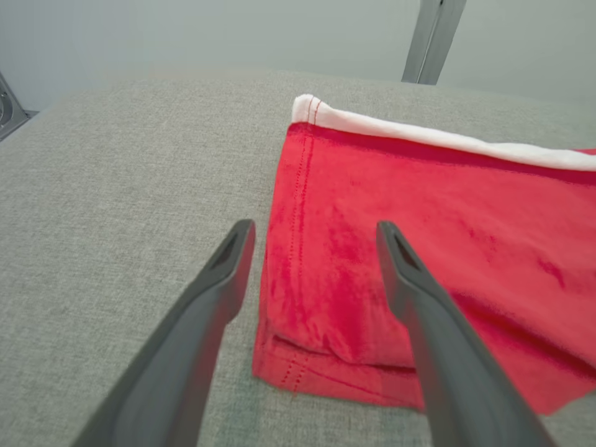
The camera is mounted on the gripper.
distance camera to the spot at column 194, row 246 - 16.4 centimetres
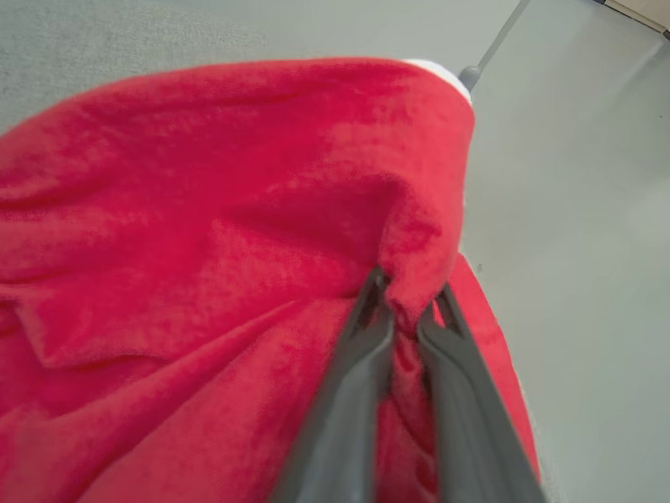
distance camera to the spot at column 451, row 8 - 64.7 centimetres
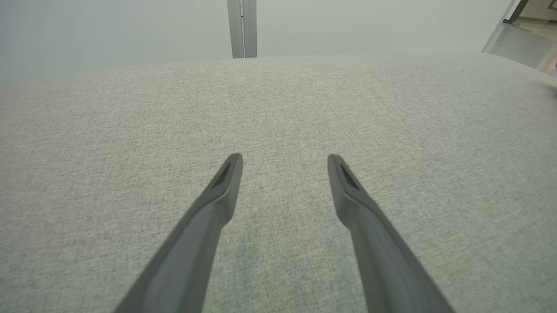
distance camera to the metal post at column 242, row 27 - 56.5 centimetres
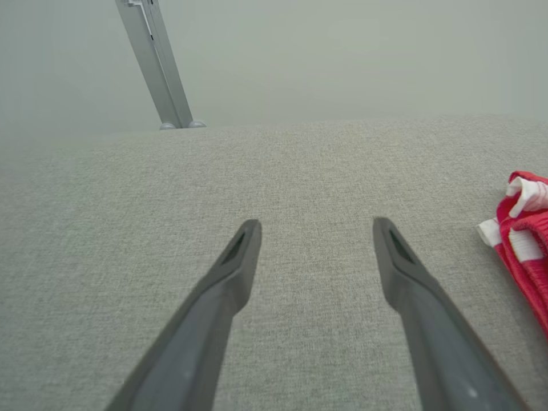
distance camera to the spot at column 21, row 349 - 16.2 centimetres
